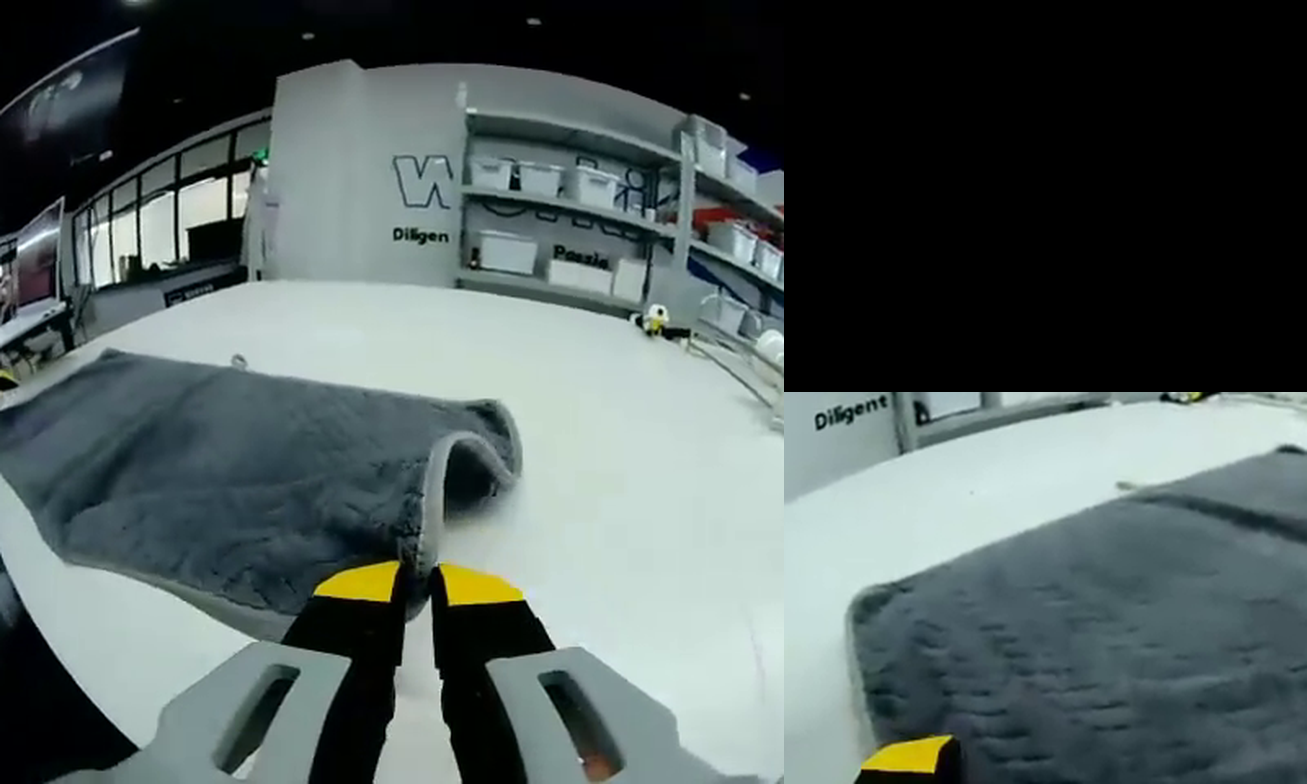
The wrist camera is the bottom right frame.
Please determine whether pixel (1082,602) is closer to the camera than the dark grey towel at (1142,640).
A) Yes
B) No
B)
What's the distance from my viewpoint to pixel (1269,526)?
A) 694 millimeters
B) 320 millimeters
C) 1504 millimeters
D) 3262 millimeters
B)
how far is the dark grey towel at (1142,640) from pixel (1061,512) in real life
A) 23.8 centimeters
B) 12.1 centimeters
A)
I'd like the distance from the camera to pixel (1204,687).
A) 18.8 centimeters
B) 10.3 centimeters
A)
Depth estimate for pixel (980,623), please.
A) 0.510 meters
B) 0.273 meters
B)
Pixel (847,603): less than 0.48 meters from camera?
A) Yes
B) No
A)
